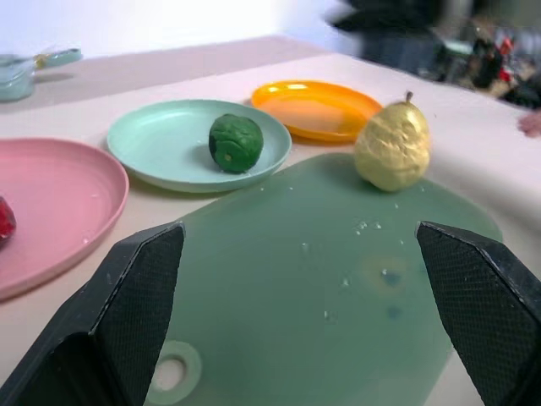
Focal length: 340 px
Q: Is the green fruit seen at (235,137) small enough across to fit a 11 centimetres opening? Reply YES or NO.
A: YES
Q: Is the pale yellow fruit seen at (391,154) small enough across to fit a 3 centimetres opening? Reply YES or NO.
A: NO
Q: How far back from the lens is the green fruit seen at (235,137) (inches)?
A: That's 12 inches.
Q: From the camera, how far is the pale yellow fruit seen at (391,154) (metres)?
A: 0.30 metres from the camera.
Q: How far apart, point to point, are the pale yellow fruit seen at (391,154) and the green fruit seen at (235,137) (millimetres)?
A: That's roughly 145 millimetres.
